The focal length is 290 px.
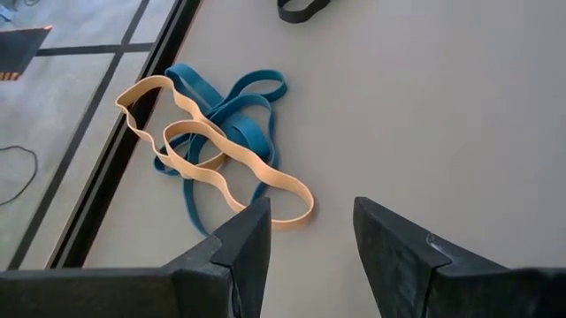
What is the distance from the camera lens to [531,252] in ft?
0.625

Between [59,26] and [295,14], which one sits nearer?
[295,14]

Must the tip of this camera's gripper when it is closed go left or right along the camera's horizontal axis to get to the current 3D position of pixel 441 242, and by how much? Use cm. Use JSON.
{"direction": "right", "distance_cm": 2.8}

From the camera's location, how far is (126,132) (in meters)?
0.308

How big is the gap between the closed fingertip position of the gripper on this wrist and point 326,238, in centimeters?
12.7

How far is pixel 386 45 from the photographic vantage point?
0.950 ft

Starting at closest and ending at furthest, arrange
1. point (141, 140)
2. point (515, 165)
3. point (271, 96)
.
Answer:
1. point (515, 165)
2. point (271, 96)
3. point (141, 140)

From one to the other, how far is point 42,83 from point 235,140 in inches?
93.17

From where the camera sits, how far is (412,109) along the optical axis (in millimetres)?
254

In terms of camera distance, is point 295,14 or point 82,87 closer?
point 295,14

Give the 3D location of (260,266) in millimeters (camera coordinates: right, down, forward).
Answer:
(-7, 31, 84)

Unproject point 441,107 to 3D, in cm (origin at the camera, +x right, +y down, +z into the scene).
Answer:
(13.6, -4.8, 24.8)

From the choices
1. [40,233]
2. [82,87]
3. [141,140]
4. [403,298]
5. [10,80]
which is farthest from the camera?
[10,80]

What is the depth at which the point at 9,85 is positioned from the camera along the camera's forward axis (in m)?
2.013

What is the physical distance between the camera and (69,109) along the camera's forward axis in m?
1.747

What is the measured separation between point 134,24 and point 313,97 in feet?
7.012

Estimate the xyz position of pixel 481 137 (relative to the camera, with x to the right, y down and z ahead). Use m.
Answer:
(0.158, -0.020, 0.229)

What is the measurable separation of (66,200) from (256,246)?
70.47 inches

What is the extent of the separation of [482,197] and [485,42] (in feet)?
0.497

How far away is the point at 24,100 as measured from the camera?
190.0 centimetres

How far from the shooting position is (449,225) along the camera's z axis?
0.209 meters

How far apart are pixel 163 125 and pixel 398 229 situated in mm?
297

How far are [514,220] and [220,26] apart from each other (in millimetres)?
364

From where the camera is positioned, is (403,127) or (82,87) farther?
(82,87)

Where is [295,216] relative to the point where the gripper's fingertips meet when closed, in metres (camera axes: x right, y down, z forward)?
(-0.002, 0.027, 0.130)

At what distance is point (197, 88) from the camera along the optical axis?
0.302m

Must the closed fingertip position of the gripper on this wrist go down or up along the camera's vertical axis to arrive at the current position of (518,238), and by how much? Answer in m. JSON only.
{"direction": "down", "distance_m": 0.034}
